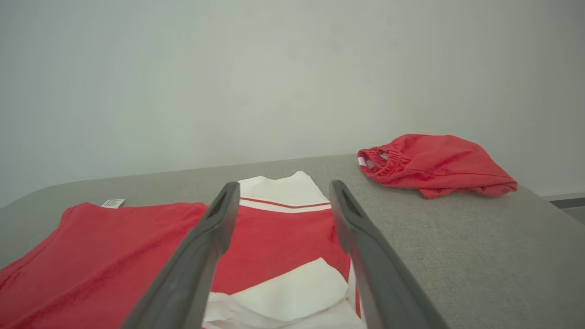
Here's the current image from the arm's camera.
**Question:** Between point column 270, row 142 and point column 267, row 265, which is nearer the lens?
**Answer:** point column 267, row 265

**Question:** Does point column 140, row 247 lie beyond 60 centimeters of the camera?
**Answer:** no

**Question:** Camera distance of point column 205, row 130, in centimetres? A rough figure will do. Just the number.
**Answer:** 64

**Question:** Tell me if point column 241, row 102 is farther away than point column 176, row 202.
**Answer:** yes

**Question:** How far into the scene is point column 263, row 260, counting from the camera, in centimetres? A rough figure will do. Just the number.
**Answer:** 24

